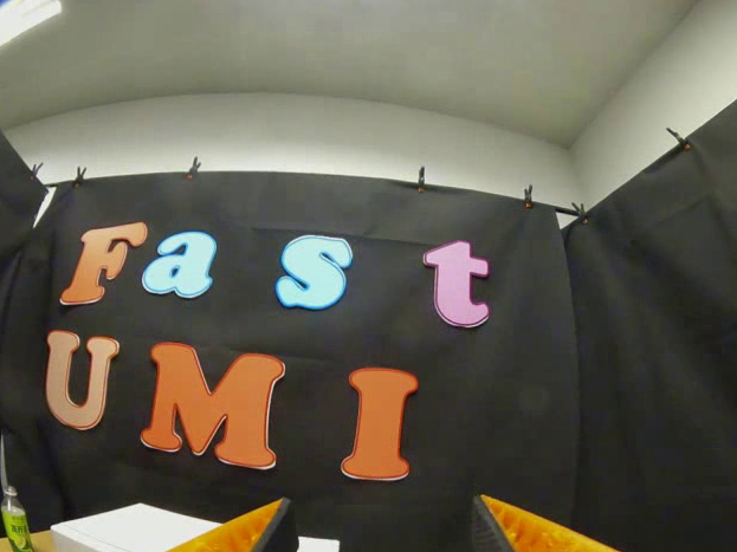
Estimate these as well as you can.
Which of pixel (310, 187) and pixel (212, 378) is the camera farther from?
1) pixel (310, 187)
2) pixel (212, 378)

1

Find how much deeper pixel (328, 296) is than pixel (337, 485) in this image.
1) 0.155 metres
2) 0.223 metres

2

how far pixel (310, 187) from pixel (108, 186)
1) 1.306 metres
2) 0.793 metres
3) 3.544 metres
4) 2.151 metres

2

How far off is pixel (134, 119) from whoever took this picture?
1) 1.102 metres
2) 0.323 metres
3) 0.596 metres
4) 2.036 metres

4

